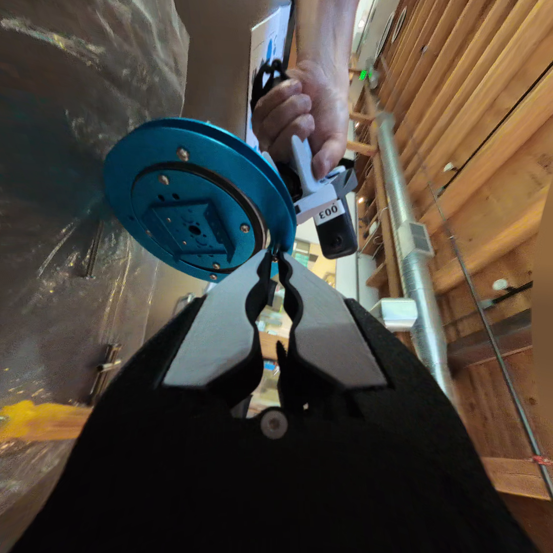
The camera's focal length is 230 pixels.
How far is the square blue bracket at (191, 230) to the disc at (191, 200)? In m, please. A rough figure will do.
around 0.02 m

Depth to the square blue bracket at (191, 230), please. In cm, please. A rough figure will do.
around 15 cm

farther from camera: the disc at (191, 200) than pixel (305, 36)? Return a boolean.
false

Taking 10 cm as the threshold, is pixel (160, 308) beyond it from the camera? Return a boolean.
true

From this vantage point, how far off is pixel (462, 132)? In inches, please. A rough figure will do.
around 152 in

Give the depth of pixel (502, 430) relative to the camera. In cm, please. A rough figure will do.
around 231 cm

